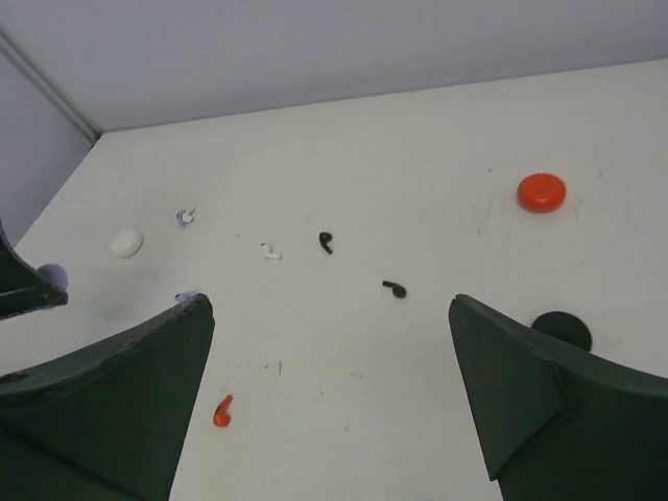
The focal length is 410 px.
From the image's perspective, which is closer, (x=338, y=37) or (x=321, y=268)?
(x=321, y=268)

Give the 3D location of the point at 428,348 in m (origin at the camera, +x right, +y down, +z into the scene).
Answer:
(0.091, 0.092, 0.396)

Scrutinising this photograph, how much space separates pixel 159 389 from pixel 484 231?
0.414 metres

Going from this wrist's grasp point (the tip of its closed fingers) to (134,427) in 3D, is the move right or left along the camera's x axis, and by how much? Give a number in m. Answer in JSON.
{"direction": "left", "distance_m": 0.044}

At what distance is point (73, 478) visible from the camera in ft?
0.236

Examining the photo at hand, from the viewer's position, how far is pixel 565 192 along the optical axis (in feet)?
1.425

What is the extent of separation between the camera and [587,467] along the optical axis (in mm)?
70

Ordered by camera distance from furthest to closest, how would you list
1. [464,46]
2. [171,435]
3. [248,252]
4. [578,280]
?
[464,46]
[248,252]
[578,280]
[171,435]

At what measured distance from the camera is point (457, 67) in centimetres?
61.7

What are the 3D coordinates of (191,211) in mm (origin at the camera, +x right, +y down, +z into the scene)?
(-225, -66, 634)

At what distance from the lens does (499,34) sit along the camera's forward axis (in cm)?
56.5

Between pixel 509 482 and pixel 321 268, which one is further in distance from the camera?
pixel 321 268

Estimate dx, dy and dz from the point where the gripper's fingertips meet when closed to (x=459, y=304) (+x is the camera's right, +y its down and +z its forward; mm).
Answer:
(44, 0, -10)

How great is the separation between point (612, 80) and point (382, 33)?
1.046ft

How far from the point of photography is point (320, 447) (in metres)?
0.372

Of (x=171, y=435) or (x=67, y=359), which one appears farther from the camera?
(x=171, y=435)

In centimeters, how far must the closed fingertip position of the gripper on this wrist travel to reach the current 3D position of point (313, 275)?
34.3

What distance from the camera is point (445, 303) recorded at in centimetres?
41.8

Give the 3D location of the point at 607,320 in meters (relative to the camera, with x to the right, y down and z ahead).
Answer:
(0.244, 0.061, 0.360)

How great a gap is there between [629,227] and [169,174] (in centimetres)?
67.9

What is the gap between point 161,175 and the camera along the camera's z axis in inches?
28.53

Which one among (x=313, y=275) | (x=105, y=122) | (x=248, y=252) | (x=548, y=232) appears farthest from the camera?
(x=105, y=122)

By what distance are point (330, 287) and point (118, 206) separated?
1.514 ft

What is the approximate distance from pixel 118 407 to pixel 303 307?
0.386 meters

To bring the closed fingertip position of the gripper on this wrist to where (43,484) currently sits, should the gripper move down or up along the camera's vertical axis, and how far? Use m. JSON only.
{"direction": "down", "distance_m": 0.020}

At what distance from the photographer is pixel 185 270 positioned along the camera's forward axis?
563 millimetres

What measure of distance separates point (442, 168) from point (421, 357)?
25.7 centimetres
